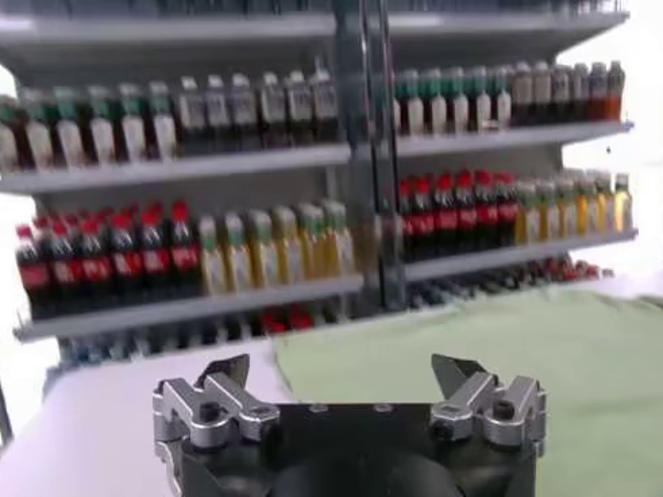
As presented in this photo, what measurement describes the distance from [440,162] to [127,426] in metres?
0.99

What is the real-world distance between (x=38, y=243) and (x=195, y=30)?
1.551 ft

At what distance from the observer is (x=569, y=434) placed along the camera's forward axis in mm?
340

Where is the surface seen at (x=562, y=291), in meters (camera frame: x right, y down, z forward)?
(0.307, 0.057, 0.601)

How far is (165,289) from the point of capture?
81.8cm

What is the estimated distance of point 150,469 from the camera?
33.2cm

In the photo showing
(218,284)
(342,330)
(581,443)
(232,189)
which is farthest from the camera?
(232,189)

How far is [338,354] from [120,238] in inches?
20.09

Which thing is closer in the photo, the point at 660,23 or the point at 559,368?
the point at 559,368

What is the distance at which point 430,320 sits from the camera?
0.54 meters

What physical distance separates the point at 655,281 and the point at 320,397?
1.660 ft

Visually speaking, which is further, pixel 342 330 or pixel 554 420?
pixel 342 330

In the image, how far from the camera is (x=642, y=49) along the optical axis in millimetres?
2055

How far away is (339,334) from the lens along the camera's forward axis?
20.59 inches

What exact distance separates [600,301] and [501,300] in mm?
116

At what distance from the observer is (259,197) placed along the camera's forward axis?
1.05 metres

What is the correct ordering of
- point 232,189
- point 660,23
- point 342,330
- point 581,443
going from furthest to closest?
point 660,23 → point 232,189 → point 342,330 → point 581,443

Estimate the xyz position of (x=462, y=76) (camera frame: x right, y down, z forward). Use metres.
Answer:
(0.270, -0.355, 0.933)

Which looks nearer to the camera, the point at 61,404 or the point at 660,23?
the point at 61,404

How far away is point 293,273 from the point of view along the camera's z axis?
86.3 centimetres

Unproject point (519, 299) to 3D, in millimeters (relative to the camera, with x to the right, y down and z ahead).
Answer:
(242, 65, 582)

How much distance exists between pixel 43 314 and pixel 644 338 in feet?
2.85

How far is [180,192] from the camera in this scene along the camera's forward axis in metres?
1.00
